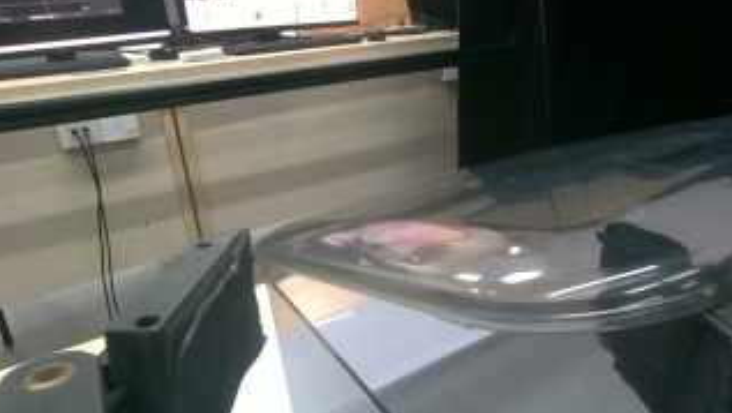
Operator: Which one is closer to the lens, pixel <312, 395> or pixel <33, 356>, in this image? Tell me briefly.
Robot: Checking pixel <312, 395> against pixel <33, 356>, the one with less depth is pixel <312, 395>.
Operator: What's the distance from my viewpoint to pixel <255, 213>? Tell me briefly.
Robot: The range from the camera to pixel <255, 213> is 150 cm.
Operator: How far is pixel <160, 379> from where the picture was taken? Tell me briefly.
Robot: From the lens, pixel <160, 379> is about 7 cm away.
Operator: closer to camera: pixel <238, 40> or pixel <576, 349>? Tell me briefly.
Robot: Of pixel <238, 40> and pixel <576, 349>, the shallower in depth is pixel <576, 349>.
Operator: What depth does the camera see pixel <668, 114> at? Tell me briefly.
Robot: The depth of pixel <668, 114> is 120 cm.
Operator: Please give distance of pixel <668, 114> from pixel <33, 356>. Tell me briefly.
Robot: The real-world distance between pixel <668, 114> and pixel <33, 356> is approximately 180 cm.
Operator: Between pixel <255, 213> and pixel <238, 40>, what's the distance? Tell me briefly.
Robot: The 3D distance between pixel <255, 213> and pixel <238, 40> comes to 56 cm.
